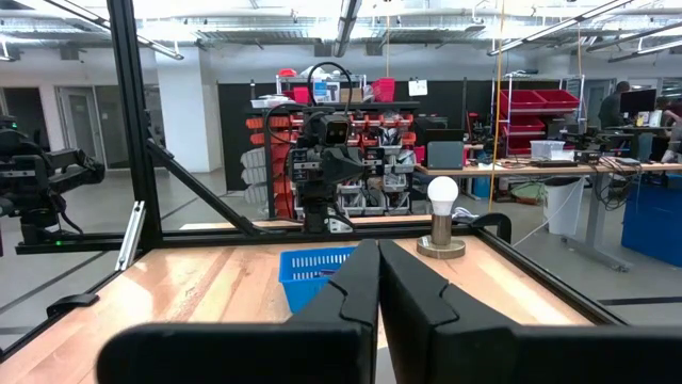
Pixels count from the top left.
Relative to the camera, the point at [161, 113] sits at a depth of 488 cm.
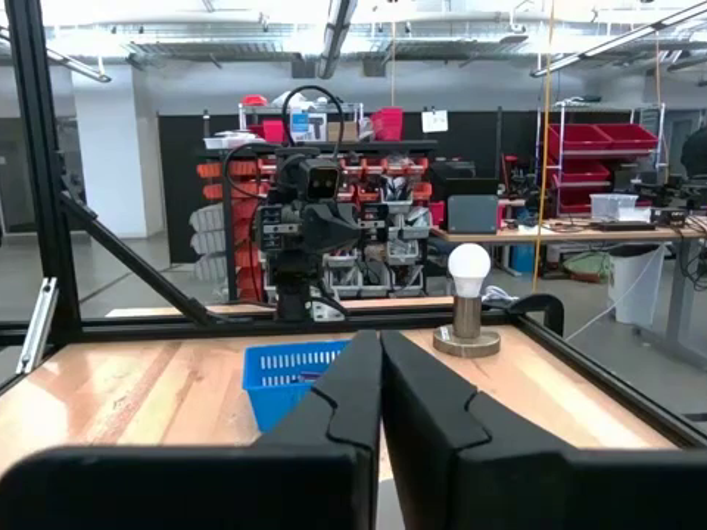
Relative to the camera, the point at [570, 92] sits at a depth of 498 cm.
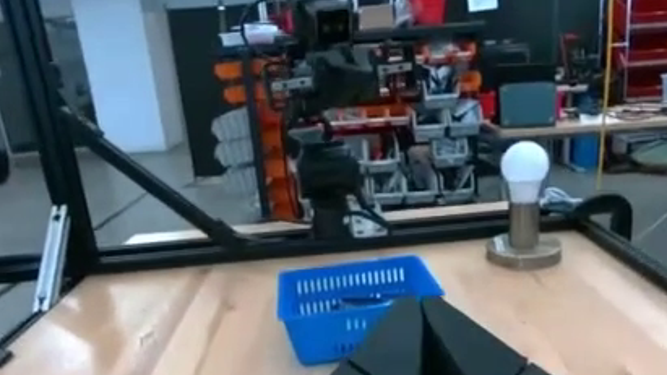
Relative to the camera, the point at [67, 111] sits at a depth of 73 cm.
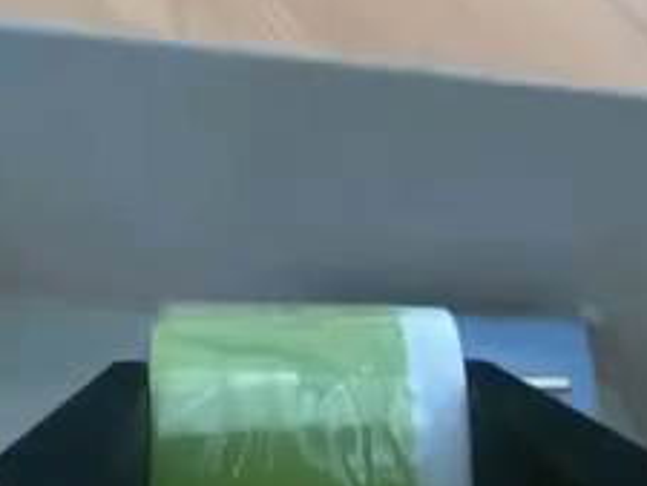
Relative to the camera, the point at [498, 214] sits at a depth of 18 cm.
